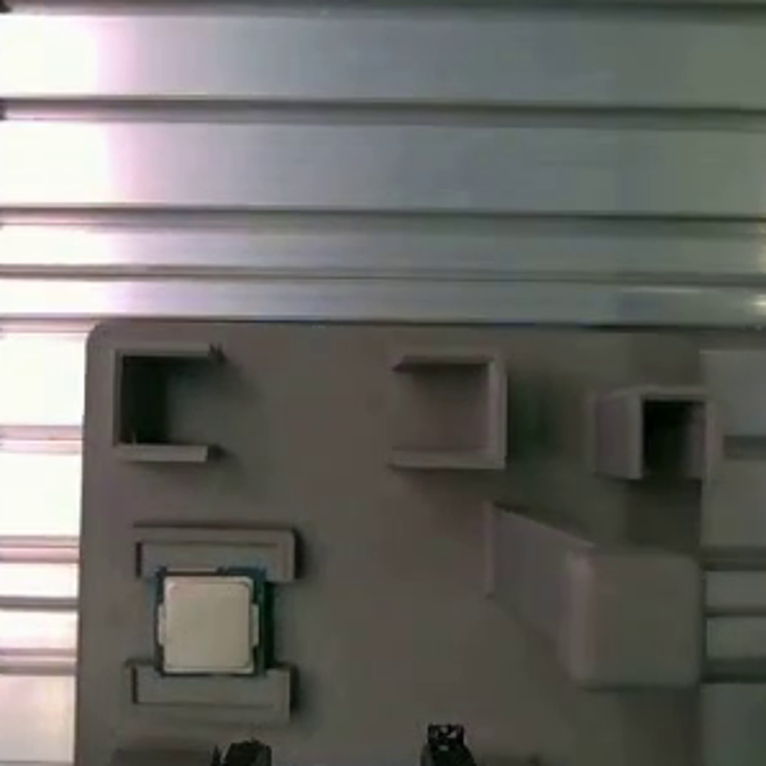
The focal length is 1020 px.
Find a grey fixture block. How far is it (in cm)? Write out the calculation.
Pixel: (616, 611)
Edges: (572, 679), (606, 547)
Size in pixels = √((606 − 572)² + (679 − 547)²) = 136 px
Real size ≈ 2.9 cm
Depth = focal length × real size / size in pixels = 1020 × 2.9 / 136 = 21.8 cm
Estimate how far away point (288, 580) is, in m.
0.34
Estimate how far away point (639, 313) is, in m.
0.37
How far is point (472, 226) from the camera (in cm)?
36.7
